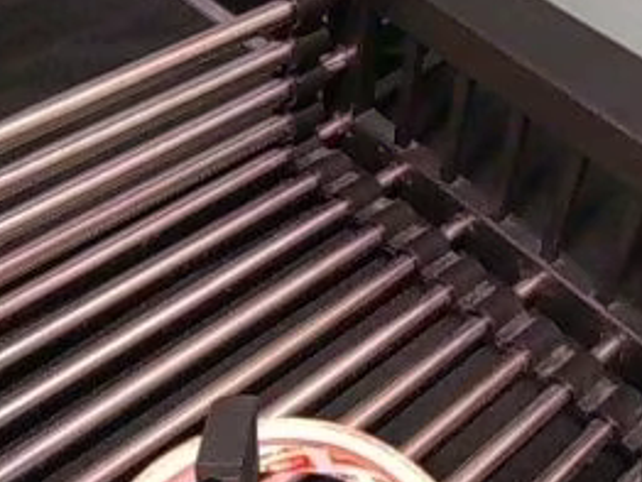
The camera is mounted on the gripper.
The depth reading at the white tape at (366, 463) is 10.0 inches.
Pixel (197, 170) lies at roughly 12.5 inches from the camera.
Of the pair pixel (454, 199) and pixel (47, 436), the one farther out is pixel (454, 199).
